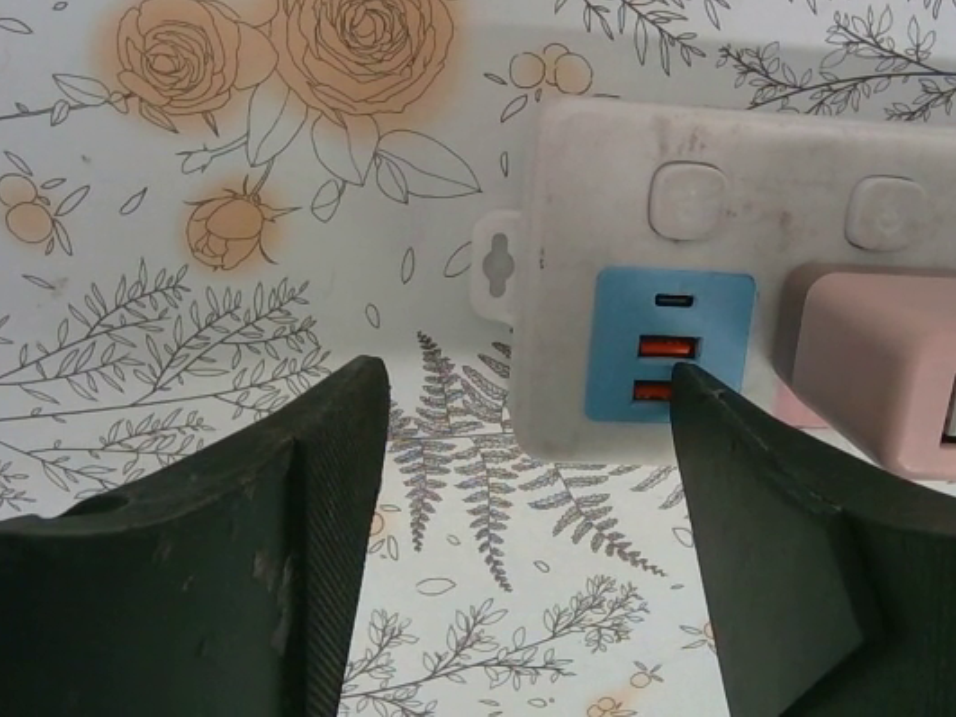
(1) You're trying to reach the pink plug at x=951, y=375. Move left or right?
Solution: right
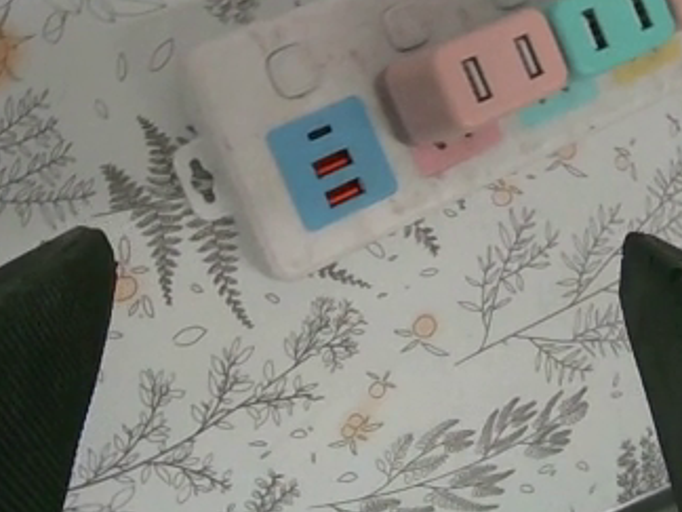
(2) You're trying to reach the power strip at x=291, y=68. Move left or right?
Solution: left
